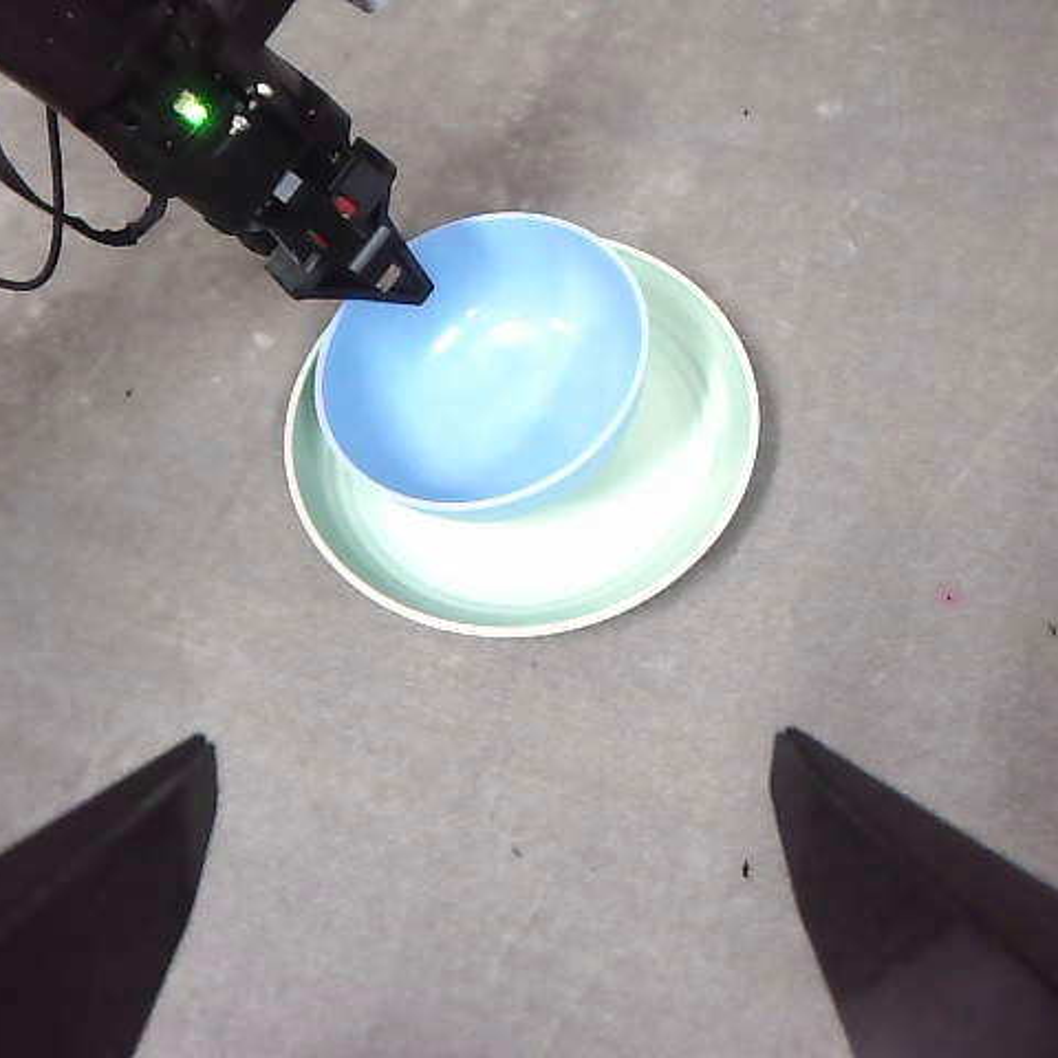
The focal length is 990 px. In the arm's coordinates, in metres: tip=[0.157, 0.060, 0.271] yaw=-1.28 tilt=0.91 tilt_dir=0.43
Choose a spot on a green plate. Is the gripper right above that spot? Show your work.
Green plate: at (571, 563)
Going straight down, the gripper lands at: (618, 983)
Gap right in the image: about -0.010 m
Gap up in the image: about 0.156 m
Image right, in the arm's axes = (cos(yaw), sin(yaw)) = (cos(-1.28), sin(-1.28)) = (0.287, -0.958)
Image up, in the arm's axes = (-sin(yaw), cos(yaw)) = (0.958, 0.287)
Move = gap right * image right + gap up * image up = -0.010 * (0.287, -0.958) + 0.156 * (0.958, 0.287) = (0.147, 0.054) m
New position = tip + move = (0.157, 0.060) + (0.147, 0.054) = (0.304, 0.114) m
Length of the move = sqrt(0.147^2 + 0.054^2) = 0.157 m
Lined up (within 0.02 m)? 0.157 >= 0.02, so no
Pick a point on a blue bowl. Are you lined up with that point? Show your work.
Blue bowl: at (479, 397)
Going straight down, the gripper lands at: (618, 983)
Gap right in the image: about -0.048 m
Gap up in the image: about 0.238 m
Image right, in the arm's axes = (cos(yaw), sin(yaw)) = (cos(-1.28), sin(-1.28)) = (0.287, -0.958)
Image up, in the arm's axes = (-sin(yaw), cos(yaw)) = (0.958, 0.287)
Move = gap right * image right + gap up * image up = -0.048 * (0.287, -0.958) + 0.238 * (0.958, 0.287) = (0.214, 0.114) m
New position = tip + move = (0.157, 0.060) + (0.214, 0.114) = (0.371, 0.174) m
Length of the move = sqrt(0.214^2 + 0.114^2) = 0.242 m
Lined up (within 0.02 m)? 0.242 >= 0.02, so no
